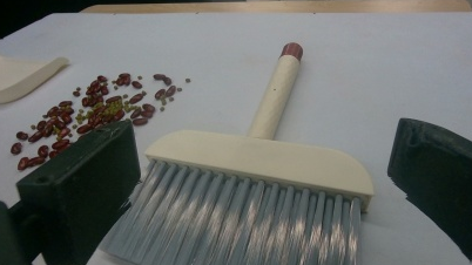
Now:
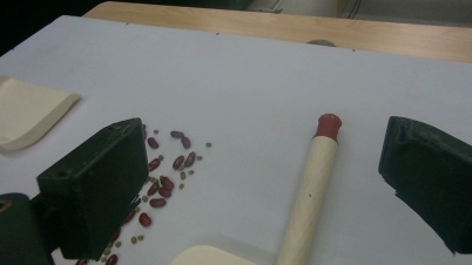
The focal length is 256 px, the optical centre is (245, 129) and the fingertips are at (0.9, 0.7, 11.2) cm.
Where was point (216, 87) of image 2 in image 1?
[195, 44]
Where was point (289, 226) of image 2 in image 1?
[257, 113]
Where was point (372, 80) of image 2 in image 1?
[330, 28]
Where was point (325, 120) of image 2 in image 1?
[289, 46]
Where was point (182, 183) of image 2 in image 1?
[163, 107]
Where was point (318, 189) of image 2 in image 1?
[282, 85]
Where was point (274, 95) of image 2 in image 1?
[246, 45]
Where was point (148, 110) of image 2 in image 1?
[132, 65]
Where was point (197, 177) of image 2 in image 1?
[177, 101]
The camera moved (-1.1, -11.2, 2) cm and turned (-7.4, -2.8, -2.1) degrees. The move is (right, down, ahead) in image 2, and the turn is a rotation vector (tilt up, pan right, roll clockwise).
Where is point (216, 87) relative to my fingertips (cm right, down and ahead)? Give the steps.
In image 1: (195, 44)
Lens distortion: small
With the camera's turn undone = (195, 44) rotated by (7.4, 2.8, 2.1) degrees = (209, 5)
Shift in y = 5 - 87 = -82 px
Pixels from centre = 5 - 129 = -124 px
Depth = (focal length * move down - pixels from centre * move ahead) / shift = (256 * (-11.2) - (-124) * 2) / (-82) = (-2867.2 - (-248)) / (-82) = -2619.2 / (-82) = 31.9 cm
Right of the camera = (x - centre x) * depth / focal length = (216 - 245) * 31.9 / 256 = -3.6 cm
Down from the camera = (y - centre y) * depth / focal length = (87 - 129) * 31.9 / 256 = -5.2 cm
Offset = (right, down, depth) - fingertips = (-3.6, -5.2, 31.9) - (0.9, 0.7, 11.2) = (-4.5, -5.9, 20.7) cm
Between the fingers? no
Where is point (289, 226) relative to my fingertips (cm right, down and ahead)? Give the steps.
In image 1: (257, 113)
Lens distortion: small
With the camera's turn undone = (257, 113) rotated by (7.4, 2.8, 2.1) degrees = (271, 80)
Shift in y = 80 - 226 = -146 px
Pixels from centre = 80 - 129 = -49 px
Depth = (focal length * move down - pixels from centre * move ahead) / shift = (256 * (-11.2) - (-49) * 2) / (-146) = (-2867.2 - (-98)) / (-146) = -2769.2 / (-146) = 19.0 cm
Right of the camera = (x - centre x) * depth / focal length = (289 - 245) * 19.0 / 256 = 3.3 cm
Down from the camera = (y - centre y) * depth / focal length = (226 - 129) * 19.0 / 256 = 7.2 cm
Offset = (right, down, depth) - fingertips = (3.3, 7.2, 19.0) - (0.9, 0.7, 11.2) = (2.4, 6.5, 7.8) cm
Between the fingers? no
